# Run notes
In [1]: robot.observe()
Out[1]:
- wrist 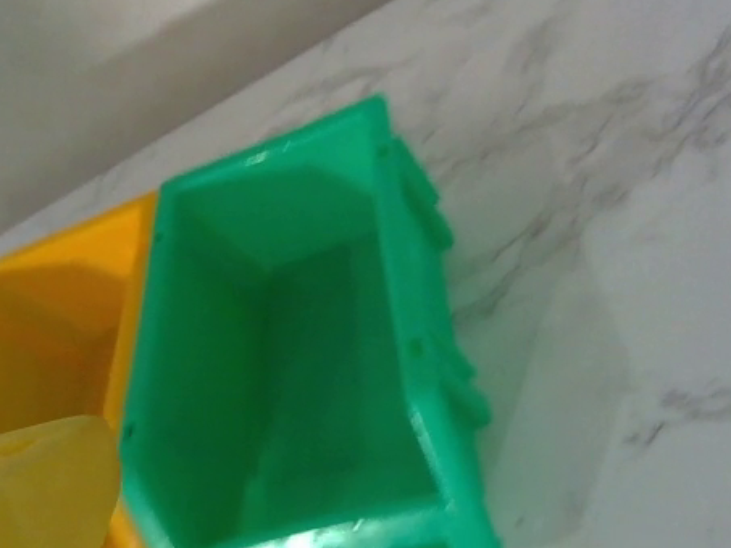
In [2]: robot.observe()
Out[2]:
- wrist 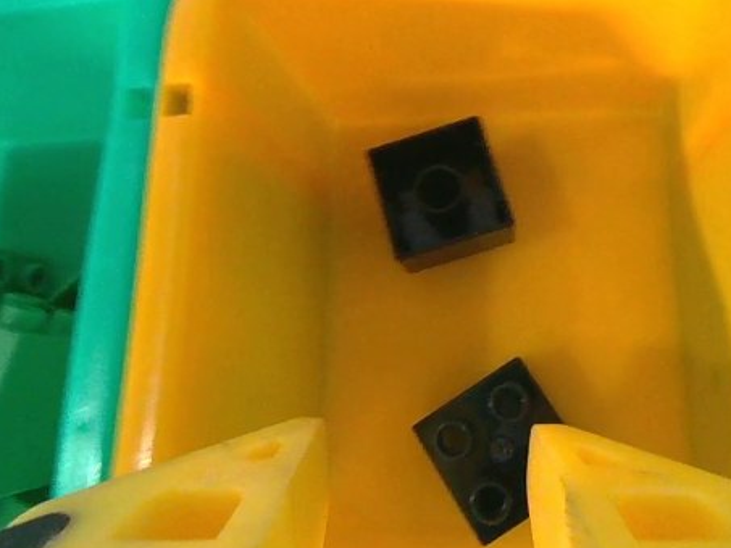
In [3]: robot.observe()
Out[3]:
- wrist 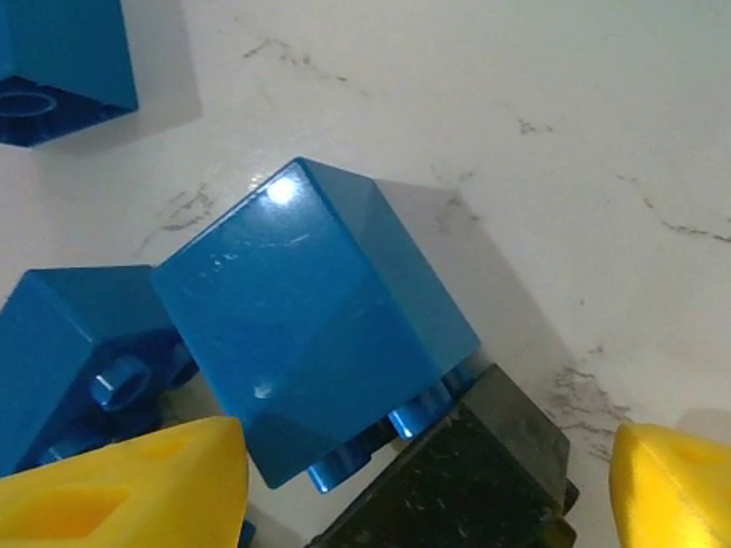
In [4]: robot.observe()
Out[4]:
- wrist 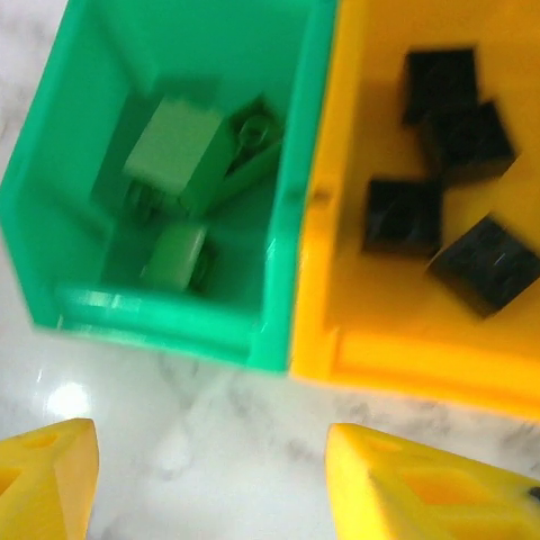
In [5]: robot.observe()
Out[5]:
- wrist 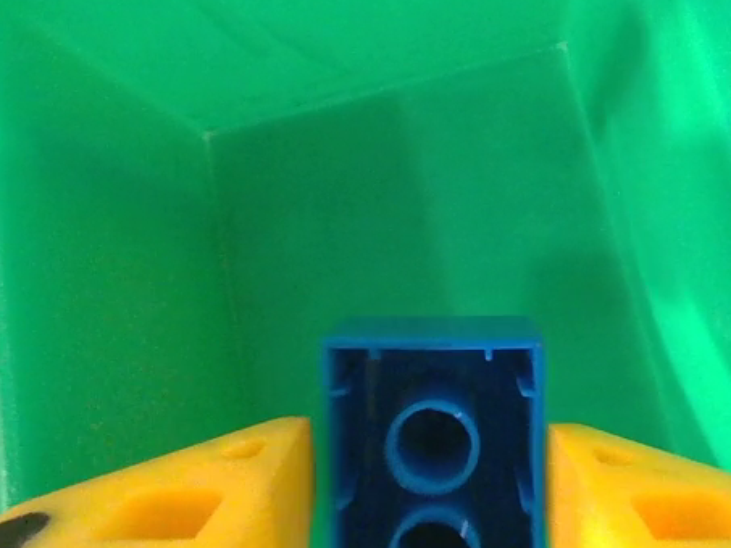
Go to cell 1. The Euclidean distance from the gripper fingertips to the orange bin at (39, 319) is 32.3 centimetres.
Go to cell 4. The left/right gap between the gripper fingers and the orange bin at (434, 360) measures 7.9 centimetres right.
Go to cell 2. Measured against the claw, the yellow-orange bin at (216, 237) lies left.
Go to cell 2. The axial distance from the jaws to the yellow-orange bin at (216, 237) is 4.0 centimetres.
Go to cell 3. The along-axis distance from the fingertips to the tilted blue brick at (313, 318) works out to 0.7 centimetres.
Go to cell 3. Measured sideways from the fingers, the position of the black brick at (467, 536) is 0.5 centimetres right.
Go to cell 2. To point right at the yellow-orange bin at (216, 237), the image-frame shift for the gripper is up.
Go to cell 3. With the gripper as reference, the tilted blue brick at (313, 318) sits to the left.
